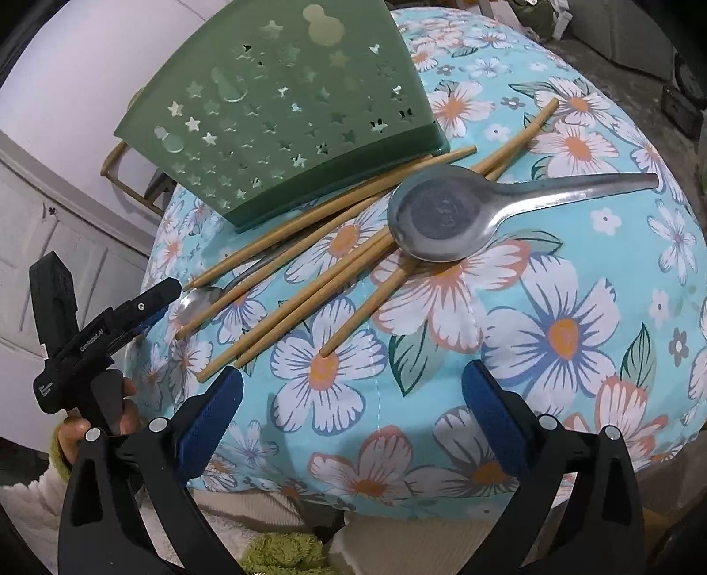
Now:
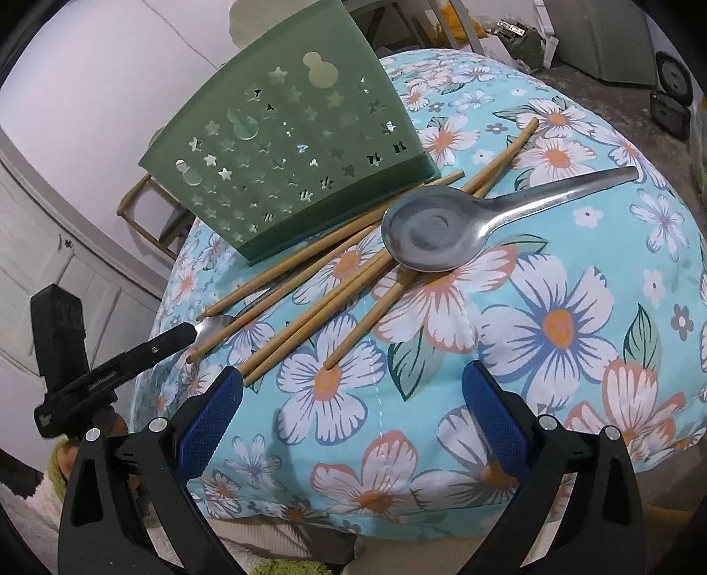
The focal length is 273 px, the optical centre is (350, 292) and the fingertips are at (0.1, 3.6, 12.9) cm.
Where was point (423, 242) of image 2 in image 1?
[430, 228]
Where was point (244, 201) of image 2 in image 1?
[230, 167]
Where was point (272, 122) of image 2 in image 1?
[263, 82]
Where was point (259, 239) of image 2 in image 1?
[247, 206]
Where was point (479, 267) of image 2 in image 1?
[488, 262]
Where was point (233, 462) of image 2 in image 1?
[229, 445]
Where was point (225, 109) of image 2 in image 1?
[209, 68]
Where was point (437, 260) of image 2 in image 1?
[445, 249]
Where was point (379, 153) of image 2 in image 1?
[384, 119]
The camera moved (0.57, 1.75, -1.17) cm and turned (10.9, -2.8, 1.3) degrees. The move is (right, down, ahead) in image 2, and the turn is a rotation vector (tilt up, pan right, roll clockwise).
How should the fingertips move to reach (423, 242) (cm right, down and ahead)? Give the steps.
Match in image 1: (430, 228)
Lens distortion: small
Corrected for the turn = (430, 228) rotated by (-10.9, 2.8, -1.3) degrees = (442, 279)
Disparity in y = 279 - 242 = 37 px
Pixels from centre = 279 - 292 = -13 px
Depth = (focal length * move down - pixels from centre * move ahead) / disparity = (273 * 1.75 - (-13) * (-1.17)) / 37 = (477.75 - 15.21) / 37 = 462.54 / 37 = 12.5 cm
Right of the camera ~ 3.5 cm
Down from the camera ~ -2.4 cm
Offset = (right, down, depth) - fingertips = (3.5, -2.4, 12.5) - (0.1, 3.6, 12.9) = (3.4, -6.0, -0.4) cm
Between the fingers? no
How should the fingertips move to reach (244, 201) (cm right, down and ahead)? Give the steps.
Match in image 1: (230, 167)
Lens distortion: too large to triangulate
Estimated depth ~ 18.9 cm
Right of the camera ~ -8.1 cm
Down from the camera ~ -6.9 cm
Offset = (right, down, depth) - fingertips = (-8.1, -6.9, 18.9) - (0.1, 3.6, 12.9) = (-8.2, -10.5, 6.0) cm
Between the fingers? no
